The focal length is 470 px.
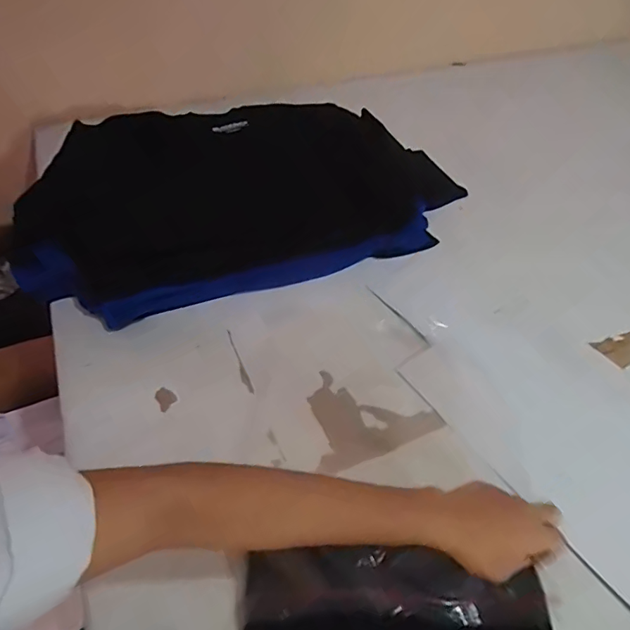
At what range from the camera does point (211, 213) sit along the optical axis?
0.750 meters

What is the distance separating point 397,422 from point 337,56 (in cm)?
117.4

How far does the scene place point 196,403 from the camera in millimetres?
586

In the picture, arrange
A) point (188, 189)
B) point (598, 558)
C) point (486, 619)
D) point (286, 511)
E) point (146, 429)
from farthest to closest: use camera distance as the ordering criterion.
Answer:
1. point (188, 189)
2. point (146, 429)
3. point (598, 558)
4. point (486, 619)
5. point (286, 511)

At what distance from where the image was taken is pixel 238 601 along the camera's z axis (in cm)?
44.6

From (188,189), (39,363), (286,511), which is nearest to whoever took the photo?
(286,511)

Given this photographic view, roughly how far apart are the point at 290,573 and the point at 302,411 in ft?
0.635

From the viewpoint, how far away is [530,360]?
0.633 meters

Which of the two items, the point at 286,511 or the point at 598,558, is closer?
the point at 286,511

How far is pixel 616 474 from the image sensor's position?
0.506 metres

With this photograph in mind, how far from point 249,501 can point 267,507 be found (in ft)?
0.044

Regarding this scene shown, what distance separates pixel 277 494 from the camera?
1.105 feet

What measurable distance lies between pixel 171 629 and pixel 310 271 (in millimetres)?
493

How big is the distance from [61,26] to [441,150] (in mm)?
747

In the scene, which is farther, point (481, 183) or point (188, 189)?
point (481, 183)

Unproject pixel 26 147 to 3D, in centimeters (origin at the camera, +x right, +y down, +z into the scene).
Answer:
(-66.5, -38.6, 106.3)

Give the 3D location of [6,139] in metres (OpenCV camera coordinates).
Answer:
(-0.677, -0.385, 1.012)

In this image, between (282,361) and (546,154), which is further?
(546,154)

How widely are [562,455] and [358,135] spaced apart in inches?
24.22

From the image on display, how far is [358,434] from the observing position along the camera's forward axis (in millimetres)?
574

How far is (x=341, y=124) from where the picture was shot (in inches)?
33.95

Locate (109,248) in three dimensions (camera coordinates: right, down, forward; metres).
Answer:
(-0.311, -0.100, 0.705)

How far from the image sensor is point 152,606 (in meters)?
0.433
